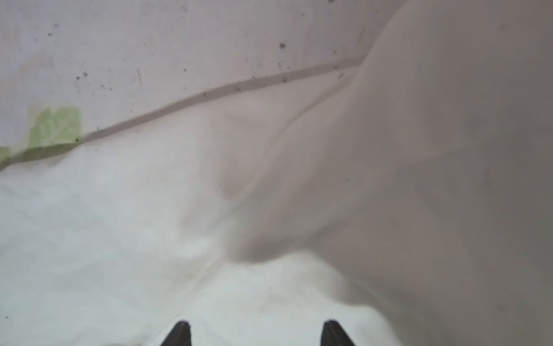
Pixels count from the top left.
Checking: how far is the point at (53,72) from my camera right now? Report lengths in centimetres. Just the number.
13.5
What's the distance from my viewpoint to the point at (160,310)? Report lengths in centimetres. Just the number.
14.7
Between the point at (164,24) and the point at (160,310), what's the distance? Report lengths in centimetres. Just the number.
13.4
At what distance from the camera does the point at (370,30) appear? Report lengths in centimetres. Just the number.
10.7
